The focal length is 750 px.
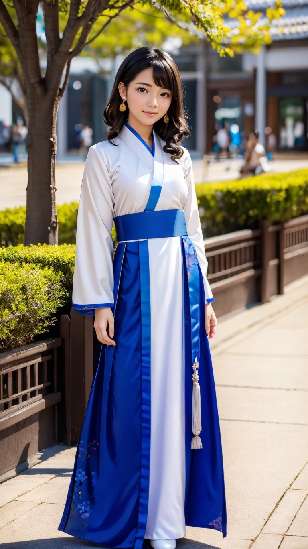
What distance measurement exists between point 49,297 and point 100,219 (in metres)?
1.09

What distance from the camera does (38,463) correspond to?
4.04 meters

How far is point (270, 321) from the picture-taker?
755 cm

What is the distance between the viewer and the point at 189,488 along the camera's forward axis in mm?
3121

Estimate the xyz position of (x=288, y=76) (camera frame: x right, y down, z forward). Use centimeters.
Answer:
(629, -923, 3522)

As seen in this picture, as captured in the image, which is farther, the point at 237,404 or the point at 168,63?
the point at 237,404

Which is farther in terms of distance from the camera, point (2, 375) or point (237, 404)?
point (237, 404)

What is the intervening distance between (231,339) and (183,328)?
378cm

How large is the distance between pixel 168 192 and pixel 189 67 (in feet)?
121

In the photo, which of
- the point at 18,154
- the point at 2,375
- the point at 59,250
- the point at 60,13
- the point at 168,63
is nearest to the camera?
the point at 168,63

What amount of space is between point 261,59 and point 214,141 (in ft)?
19.0

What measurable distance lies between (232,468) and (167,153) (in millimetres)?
1766

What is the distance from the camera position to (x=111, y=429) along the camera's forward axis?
10.0 feet

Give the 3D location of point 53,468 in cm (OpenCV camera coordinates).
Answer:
(-53, 102, 396)

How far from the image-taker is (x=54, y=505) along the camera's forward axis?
352cm

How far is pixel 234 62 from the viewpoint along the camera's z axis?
124 feet

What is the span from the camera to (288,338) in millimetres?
6836

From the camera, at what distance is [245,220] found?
8.51 m

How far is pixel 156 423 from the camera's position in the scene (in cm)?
302

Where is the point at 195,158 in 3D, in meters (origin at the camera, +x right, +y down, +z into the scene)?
(2.10, -5.91, 38.50)

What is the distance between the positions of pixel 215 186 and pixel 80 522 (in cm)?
628

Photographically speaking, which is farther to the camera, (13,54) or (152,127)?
(13,54)

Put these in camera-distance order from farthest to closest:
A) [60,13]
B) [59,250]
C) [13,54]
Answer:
[13,54], [60,13], [59,250]
